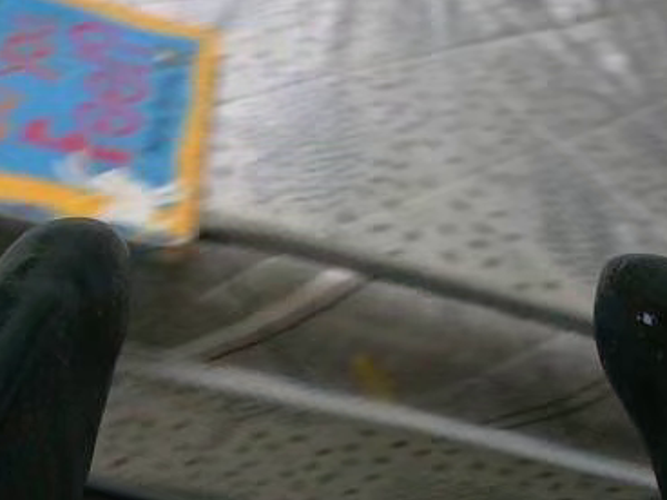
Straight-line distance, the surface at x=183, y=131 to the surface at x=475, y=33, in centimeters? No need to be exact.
26
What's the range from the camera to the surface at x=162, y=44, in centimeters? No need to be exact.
38
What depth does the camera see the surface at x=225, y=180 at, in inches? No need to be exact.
13
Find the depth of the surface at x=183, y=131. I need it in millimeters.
336
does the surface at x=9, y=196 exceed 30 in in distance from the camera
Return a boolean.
false
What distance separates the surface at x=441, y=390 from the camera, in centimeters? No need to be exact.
34
